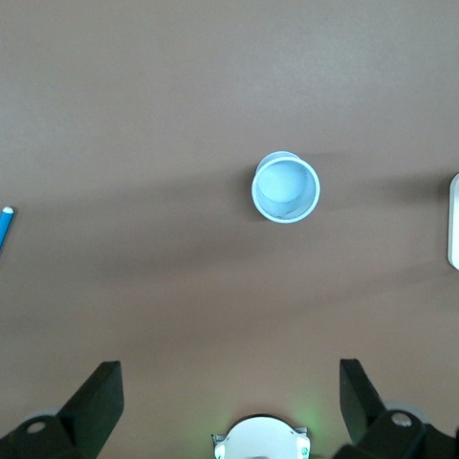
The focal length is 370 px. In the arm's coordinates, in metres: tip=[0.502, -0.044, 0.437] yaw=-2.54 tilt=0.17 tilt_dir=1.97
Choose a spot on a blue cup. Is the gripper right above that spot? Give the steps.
Blue cup: at (286, 188)
Where the gripper would land: (253, 204)
Gap right in the picture ≈ 0.049 m
Gap up in the picture ≈ 0.005 m
Picture right, in the arm's axes = (cos(yaw), sin(yaw)) = (cos(-2.54), sin(-2.54)) = (-0.824, -0.566)
Picture up, in the arm's axes = (-sin(yaw), cos(yaw)) = (0.566, -0.824)
Move = gap right × picture right + gap up × picture up = 0.049 × (-0.824, -0.566) + 0.005 × (0.566, -0.824) = (-0.038, -0.032) m
Target = tip + move = (0.502, -0.044) + (-0.038, -0.032) = (0.464, -0.076) m
Distance to move = √((-0.038)² + (-0.032)²) = 0.050 m
Lined up (within 0.02 m)? 0.050 ≥ 0.02, so no
